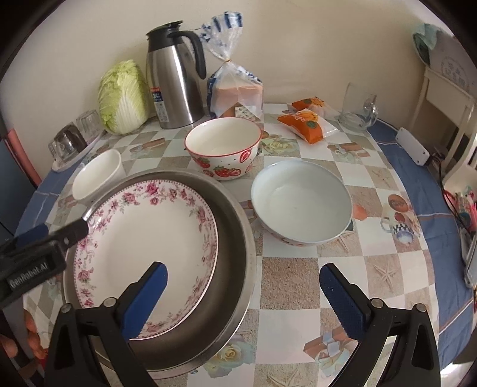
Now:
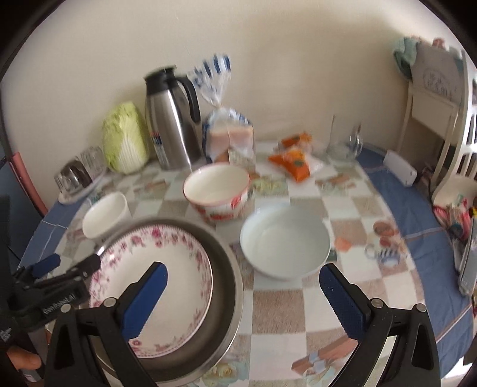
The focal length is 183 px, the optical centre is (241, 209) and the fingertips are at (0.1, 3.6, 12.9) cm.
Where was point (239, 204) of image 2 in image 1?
[248, 159]
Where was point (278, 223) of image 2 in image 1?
[292, 181]
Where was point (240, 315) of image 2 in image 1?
[251, 290]
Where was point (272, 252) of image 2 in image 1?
[285, 213]
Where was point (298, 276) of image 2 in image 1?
[313, 243]
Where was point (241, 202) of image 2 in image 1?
[250, 157]
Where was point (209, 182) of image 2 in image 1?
[214, 135]
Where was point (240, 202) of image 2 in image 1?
[249, 157]
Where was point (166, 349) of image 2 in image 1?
[160, 328]
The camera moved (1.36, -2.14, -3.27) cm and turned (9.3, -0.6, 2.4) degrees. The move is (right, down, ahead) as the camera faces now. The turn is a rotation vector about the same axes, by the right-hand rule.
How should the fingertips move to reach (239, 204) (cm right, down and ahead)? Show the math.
In image 1: (248, 159)
Lens distortion: too large to triangulate
Estimated depth ≈ 28.8 cm
Right of the camera = (x − centre x) × depth ÷ focal length = (239 − 241) × 28.8 ÷ 183 = -0.3 cm
Down from the camera = (y − centre y) × depth ÷ focal length = (204 − 209) × 28.8 ÷ 183 = -0.8 cm
Offset = (right, down, depth) − fingertips = (-0.3, -0.8, 28.8) − (0.1, 3.6, 12.9) = (-0.4, -4.4, 15.9) cm
Between the fingers? no
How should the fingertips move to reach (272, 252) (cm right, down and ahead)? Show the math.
In image 1: (285, 213)
Lens distortion: small
With the camera's turn undone = (285, 213) rotated by (-9.3, 0.6, -2.4) degrees = (289, 241)
Parallax in x = 289 − 272 = 17 px
Pixels from centre = 289 − 241 = 48 px
Depth = (focal length × move right − pixels from centre × move ahead) ÷ parallax = (183 × 1.36 − 48 × (-3.27)) ÷ 17 = (248.88 − (-156.96)) ÷ 17 = 405.84 ÷ 17 = 23.9 cm
Right of the camera ≈ 4.0 cm
Down from the camera ≈ 5.8 cm
Offset = (right, down, depth) − fingertips = (4.0, 5.8, 23.9) − (0.1, 3.6, 12.9) = (3.9, 2.2, 11.0) cm
Between the fingers? no
